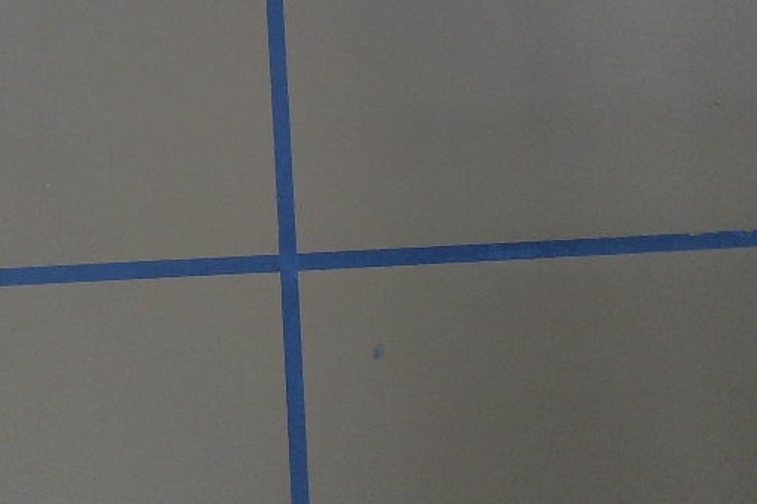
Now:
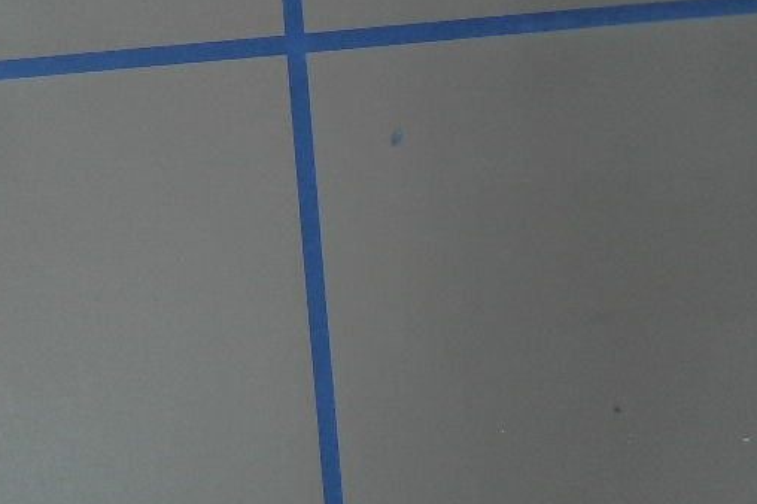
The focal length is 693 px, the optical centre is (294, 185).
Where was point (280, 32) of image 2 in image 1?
[275, 251]
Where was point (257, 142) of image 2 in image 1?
[250, 351]
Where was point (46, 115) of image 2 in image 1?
[57, 319]
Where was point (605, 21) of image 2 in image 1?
[566, 253]
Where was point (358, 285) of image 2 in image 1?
[340, 492]
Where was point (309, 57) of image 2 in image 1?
[300, 275]
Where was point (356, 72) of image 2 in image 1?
[343, 290]
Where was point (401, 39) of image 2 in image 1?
[384, 262]
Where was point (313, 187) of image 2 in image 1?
[301, 395]
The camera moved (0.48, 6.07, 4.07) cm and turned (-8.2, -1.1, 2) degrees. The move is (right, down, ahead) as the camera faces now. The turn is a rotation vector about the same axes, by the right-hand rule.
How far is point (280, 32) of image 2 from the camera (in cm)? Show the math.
In image 1: (275, 251)
Lens distortion: small
With the camera's turn undone = (275, 251) rotated by (8.2, 1.1, -2) degrees = (289, 152)
Parallax in y = 152 - 32 = 120 px
Pixels from centre = 152 - 185 = -33 px
Depth = (focal length · move down - pixels from centre · move ahead) / parallax = (693 · 6.07 - (-33) · 4.07) / 120 = (4206.51 - (-134.31)) / 120 = 4340.82 / 120 = 36.2 cm
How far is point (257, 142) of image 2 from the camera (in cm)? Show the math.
In image 1: (250, 351)
Lens distortion: small
With the camera's turn undone = (250, 351) rotated by (8.2, 1.1, -2) degrees = (268, 250)
Parallax in y = 250 - 142 = 108 px
Pixels from centre = 250 - 185 = 65 px
Depth = (focal length · move down - pixels from centre · move ahead) / parallax = (693 · 6.07 - 65 · 4.07) / 108 = (4206.51 - 264.55) / 108 = 3941.96 / 108 = 36.5 cm
